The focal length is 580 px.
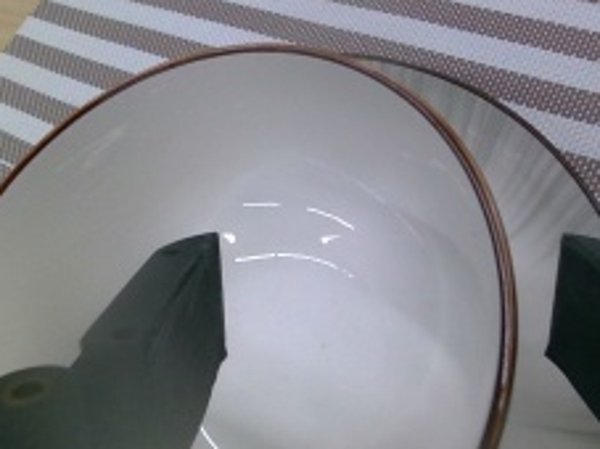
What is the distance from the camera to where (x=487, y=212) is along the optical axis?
9.1cm

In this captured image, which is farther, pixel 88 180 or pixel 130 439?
pixel 88 180

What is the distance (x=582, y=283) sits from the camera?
88 millimetres

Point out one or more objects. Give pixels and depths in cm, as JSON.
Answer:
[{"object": "plate", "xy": [556, 209], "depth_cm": 13.5}, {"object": "bowl", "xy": [307, 278], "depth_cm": 17.3}]

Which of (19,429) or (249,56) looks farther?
(249,56)

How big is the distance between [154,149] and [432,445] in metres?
0.101

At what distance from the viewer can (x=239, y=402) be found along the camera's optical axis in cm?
16.7

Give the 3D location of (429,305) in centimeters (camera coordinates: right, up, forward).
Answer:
(3.6, -2.3, 15.8)

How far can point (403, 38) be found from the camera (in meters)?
0.207

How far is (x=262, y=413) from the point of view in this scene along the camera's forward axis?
164 millimetres

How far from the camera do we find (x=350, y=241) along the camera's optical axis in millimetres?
168

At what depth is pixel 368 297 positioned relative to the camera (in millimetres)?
167

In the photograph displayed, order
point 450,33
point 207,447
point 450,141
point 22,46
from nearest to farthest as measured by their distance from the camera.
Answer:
point 450,141 → point 207,447 → point 450,33 → point 22,46

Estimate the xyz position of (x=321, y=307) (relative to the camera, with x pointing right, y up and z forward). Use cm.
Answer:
(0.7, -2.5, 16.9)

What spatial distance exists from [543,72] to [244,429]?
14.5 cm

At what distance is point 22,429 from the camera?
0.059 m

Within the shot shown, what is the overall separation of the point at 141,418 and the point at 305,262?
10.7 cm

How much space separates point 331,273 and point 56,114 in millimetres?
151
